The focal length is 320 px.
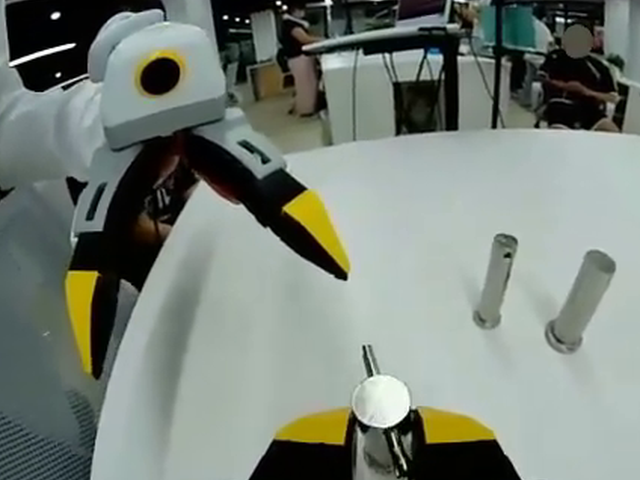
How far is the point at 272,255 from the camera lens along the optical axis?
0.903 feet

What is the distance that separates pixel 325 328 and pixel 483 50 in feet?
6.351

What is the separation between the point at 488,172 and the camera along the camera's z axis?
33.6 cm

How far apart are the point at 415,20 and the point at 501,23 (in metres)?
1.155

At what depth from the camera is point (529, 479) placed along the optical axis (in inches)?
3.70

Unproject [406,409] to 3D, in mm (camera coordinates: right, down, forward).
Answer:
(26, 52, 86)

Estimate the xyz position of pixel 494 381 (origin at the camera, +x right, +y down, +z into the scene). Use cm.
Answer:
(9.3, 7.6, 14.3)

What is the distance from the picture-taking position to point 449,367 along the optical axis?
0.518ft

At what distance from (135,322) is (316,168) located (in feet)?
0.930

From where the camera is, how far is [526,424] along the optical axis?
0.384ft

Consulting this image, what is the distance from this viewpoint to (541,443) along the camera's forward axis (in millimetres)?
106

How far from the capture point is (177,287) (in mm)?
267

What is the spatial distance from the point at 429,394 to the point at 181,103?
20.8 centimetres

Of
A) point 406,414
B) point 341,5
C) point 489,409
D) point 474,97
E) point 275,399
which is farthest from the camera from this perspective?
point 341,5

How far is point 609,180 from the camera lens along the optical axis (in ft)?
0.949

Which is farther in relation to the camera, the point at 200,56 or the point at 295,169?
the point at 295,169

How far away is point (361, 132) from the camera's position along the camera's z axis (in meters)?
1.973

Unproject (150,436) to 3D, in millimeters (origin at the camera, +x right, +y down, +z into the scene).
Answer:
(-112, 117, 152)

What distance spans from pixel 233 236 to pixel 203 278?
0.200 ft

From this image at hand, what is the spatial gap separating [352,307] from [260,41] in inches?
228.19

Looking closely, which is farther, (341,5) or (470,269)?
(341,5)

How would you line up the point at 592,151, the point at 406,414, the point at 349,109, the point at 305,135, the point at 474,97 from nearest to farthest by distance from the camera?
1. the point at 406,414
2. the point at 592,151
3. the point at 474,97
4. the point at 349,109
5. the point at 305,135
